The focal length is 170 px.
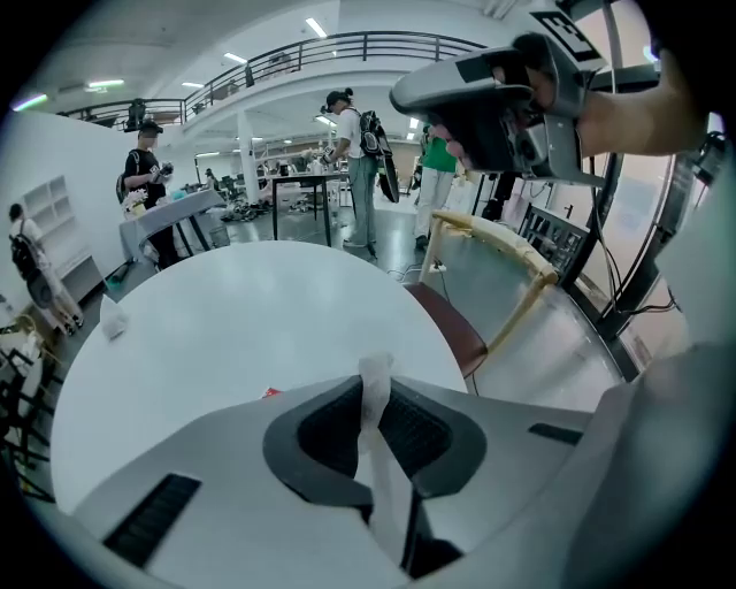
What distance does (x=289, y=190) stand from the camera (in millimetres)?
4003

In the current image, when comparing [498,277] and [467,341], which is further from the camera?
[498,277]

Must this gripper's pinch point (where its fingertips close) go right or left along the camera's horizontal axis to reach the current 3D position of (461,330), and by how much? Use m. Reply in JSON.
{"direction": "right", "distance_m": 0.299}

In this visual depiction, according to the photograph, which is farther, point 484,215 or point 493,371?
point 484,215

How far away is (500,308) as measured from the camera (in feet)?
4.297

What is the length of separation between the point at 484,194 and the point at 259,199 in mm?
5243

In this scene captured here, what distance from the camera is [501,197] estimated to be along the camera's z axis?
2478 millimetres

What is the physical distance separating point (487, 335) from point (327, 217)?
1.772m

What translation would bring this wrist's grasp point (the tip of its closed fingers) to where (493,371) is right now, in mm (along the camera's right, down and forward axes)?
(797, 469, 787)

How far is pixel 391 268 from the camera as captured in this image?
66.65 inches

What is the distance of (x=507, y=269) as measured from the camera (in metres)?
1.913

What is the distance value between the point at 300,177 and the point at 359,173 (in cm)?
56.8

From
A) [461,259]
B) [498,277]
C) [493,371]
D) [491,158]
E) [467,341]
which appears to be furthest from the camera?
[461,259]

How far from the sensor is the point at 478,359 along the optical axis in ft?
1.414

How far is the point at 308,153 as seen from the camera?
1.867 m

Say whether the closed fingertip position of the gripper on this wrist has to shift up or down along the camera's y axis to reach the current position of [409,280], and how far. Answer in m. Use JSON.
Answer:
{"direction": "up", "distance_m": 0.135}

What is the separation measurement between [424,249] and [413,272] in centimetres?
63.6

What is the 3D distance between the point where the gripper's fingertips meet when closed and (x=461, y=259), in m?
2.257

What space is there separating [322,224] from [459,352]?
8.967ft

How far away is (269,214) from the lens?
10.750 feet

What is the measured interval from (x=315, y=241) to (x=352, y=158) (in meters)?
1.076

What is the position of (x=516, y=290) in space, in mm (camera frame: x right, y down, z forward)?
(1639, 17, 1551)

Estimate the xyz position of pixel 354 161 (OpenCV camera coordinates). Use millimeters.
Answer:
(-119, -1249, 1476)

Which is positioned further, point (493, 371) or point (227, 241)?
point (227, 241)

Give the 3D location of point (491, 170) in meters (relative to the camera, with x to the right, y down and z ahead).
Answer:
(0.123, -0.116, 0.129)

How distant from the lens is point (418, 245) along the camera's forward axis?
2.159 metres

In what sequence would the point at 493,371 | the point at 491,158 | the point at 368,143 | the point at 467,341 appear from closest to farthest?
the point at 491,158
the point at 467,341
the point at 493,371
the point at 368,143
